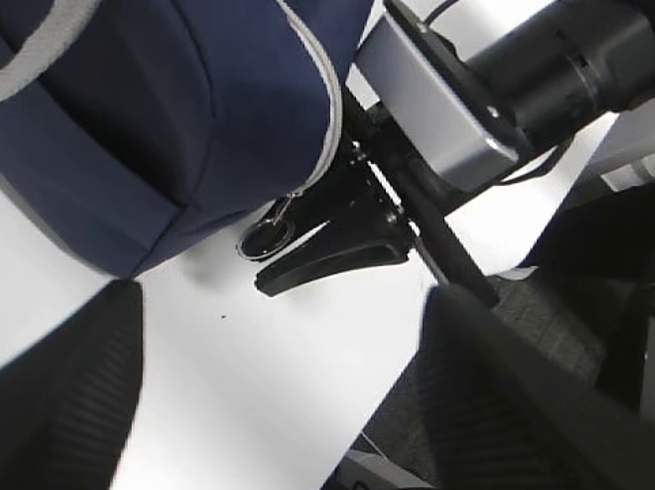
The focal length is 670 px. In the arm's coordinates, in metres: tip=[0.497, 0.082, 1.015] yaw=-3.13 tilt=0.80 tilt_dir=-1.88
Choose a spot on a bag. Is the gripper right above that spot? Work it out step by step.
Bag: pixel (182, 71)
Going straight down, the gripper lands at: (129, 403)
Offset right in the picture ≈ -0.015 m (measured parallel to the ground, though from here the point appears right of the landing spot)
Offset up in the picture ≈ 0.083 m
Picture right, in the arm's axes = (cos(yaw), sin(yaw)) = (cos(-3.13), sin(-3.13)) = (-1.000, -0.012)
Picture up, in the arm's axes = (-sin(yaw), cos(yaw)) = (0.012, -1.000)
Move = offset right · picture right + offset up · picture up = -0.015 · (-1.000, -0.012) + 0.083 · (0.012, -1.000) = (0.016, -0.083) m
Goal = tip + move = (0.497, 0.082) + (0.016, -0.083) = (0.513, -0.001) m
Length of the move = √(0.016² + (-0.083)²) = 0.085 m
Lined up (within 0.02 m)? 0.085 ≥ 0.02, so no
